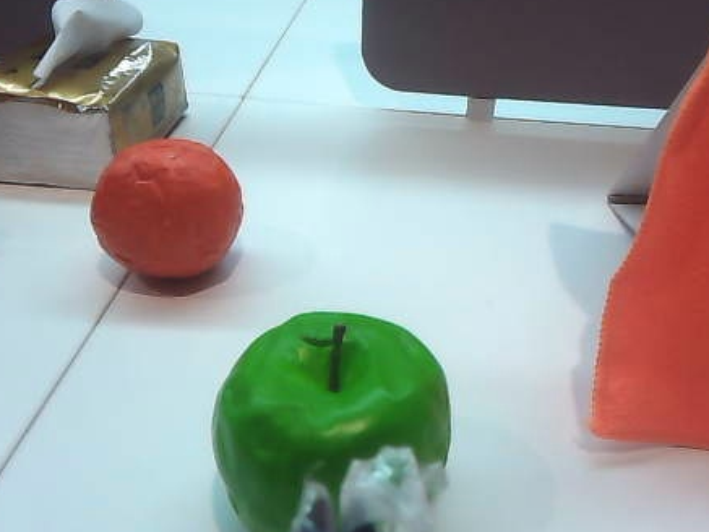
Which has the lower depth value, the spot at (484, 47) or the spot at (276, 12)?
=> The spot at (484, 47).
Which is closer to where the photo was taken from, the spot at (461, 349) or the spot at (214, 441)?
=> The spot at (214, 441).
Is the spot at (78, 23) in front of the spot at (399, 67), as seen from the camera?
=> Yes.
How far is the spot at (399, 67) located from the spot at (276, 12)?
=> About 31.4 cm.
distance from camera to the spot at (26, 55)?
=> About 49.5 cm.
